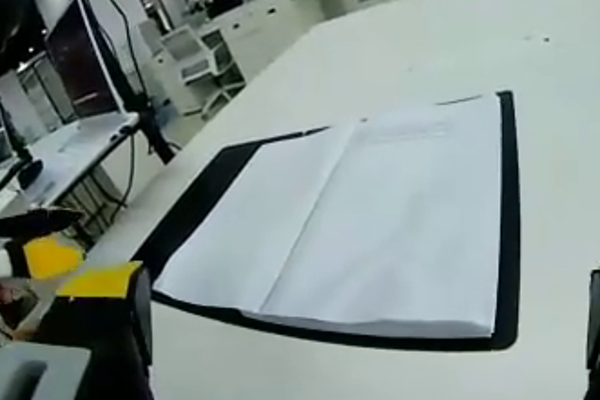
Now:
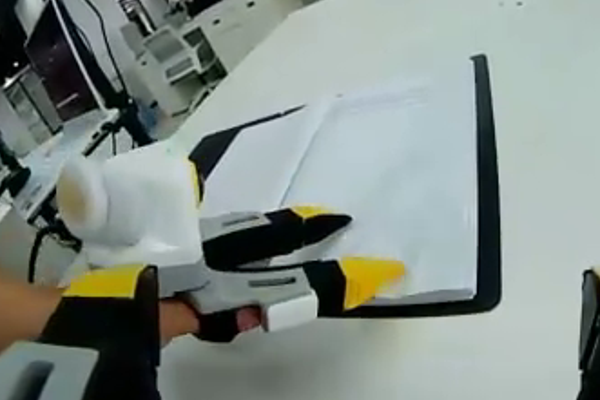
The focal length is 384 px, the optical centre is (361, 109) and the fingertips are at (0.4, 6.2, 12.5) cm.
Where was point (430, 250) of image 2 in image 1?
[450, 283]
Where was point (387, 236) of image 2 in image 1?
[408, 267]
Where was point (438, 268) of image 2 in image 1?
[457, 300]
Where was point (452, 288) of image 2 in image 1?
[470, 321]
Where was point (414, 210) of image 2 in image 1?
[436, 244]
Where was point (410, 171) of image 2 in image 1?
[434, 203]
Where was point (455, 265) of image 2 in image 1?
[474, 299]
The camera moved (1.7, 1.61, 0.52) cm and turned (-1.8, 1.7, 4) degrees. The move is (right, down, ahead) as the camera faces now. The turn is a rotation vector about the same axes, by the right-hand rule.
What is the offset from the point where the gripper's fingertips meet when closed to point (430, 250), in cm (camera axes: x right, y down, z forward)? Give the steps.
Match in image 1: (450, 283)
Lens distortion: too large to triangulate
Depth by eye ≈ 23.7 cm
Right of the camera ≈ 4.5 cm
Down from the camera ≈ 9.3 cm
Offset = (right, down, depth) - fingertips = (4.5, 9.3, 23.7) - (0.4, 6.2, 12.5) = (4.1, 3.1, 11.2) cm
Between the fingers? no
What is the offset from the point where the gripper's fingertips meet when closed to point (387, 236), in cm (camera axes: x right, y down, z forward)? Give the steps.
Match in image 1: (408, 267)
Lens distortion: too large to triangulate
Depth by eye ≈ 26.6 cm
Right of the camera ≈ 1.9 cm
Down from the camera ≈ 9.2 cm
Offset = (right, down, depth) - fingertips = (1.9, 9.2, 26.6) - (0.4, 6.2, 12.5) = (1.5, 3.0, 14.1) cm
Between the fingers? no
